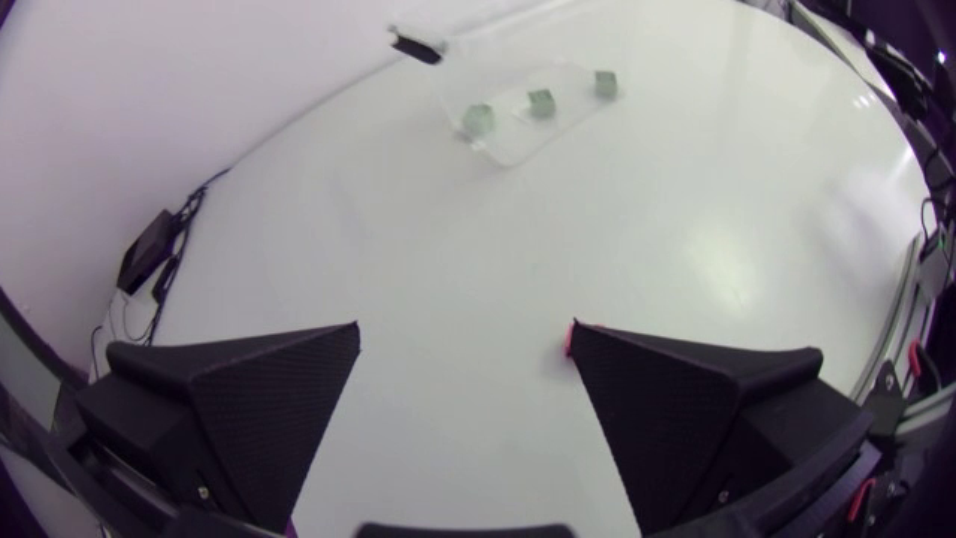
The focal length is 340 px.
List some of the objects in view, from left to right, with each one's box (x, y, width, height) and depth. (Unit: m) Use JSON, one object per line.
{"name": "clear plastic container", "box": [390, 0, 237, 166], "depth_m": 0.328}
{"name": "green cube", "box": [462, 103, 32, 34], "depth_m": 0.378}
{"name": "green cube", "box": [529, 88, 27, 30], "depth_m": 0.366}
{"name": "green cube", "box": [595, 70, 23, 29], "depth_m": 0.386}

